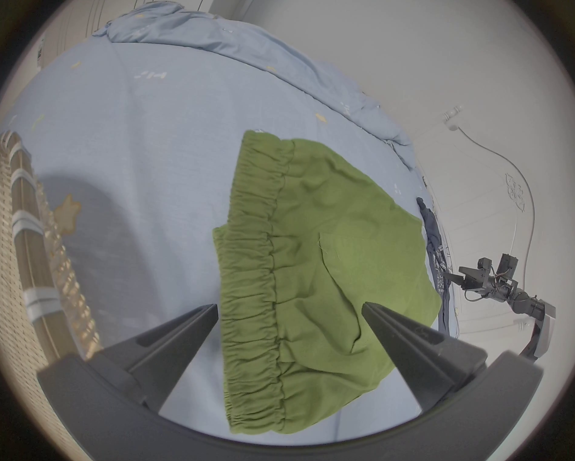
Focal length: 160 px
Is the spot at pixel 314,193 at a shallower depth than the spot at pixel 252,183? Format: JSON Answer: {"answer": false}
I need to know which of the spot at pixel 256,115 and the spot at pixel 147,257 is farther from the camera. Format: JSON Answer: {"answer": "spot at pixel 256,115"}
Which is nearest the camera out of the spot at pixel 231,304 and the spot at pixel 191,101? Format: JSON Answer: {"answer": "spot at pixel 231,304"}
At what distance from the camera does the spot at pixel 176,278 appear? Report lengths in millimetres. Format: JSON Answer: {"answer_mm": 95}
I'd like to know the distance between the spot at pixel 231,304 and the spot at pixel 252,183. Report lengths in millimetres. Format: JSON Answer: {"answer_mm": 72}
